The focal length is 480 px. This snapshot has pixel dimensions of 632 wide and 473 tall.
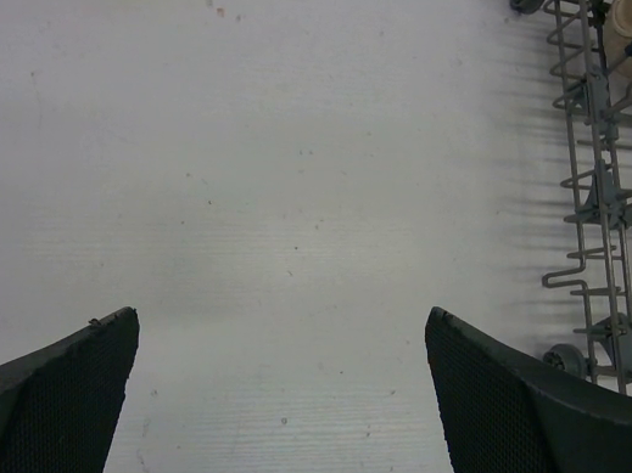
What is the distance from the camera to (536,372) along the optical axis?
0.091m

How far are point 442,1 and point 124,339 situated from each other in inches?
16.20

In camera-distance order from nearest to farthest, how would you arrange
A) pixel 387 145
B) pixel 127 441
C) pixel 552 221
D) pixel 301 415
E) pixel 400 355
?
1. pixel 127 441
2. pixel 301 415
3. pixel 400 355
4. pixel 387 145
5. pixel 552 221

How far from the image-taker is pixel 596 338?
0.347 metres

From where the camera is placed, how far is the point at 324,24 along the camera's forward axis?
39.3 centimetres

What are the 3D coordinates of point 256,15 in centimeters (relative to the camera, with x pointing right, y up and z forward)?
(-4.7, 17.3, 37.8)

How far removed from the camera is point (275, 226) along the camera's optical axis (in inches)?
13.94

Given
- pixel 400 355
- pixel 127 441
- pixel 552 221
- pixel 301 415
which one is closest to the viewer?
pixel 127 441

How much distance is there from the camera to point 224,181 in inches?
13.74

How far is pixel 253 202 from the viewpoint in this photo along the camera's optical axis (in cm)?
35.3

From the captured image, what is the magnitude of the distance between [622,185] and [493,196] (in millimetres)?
144

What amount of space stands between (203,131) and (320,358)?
0.188m

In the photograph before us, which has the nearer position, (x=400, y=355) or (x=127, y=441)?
(x=127, y=441)

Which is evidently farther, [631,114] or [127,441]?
[631,114]

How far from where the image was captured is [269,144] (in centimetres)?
36.3

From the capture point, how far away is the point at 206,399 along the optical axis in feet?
1.050

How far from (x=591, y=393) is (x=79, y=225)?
31.6cm

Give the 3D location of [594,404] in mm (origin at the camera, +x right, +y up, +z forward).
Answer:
(44, -26, 74)

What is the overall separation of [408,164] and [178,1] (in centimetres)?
21.7

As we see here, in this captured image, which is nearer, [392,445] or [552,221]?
[392,445]

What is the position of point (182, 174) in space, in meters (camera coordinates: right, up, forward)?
(-0.097, 0.044, 0.341)

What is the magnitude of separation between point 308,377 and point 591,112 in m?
0.284

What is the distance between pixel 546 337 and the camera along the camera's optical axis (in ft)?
1.323
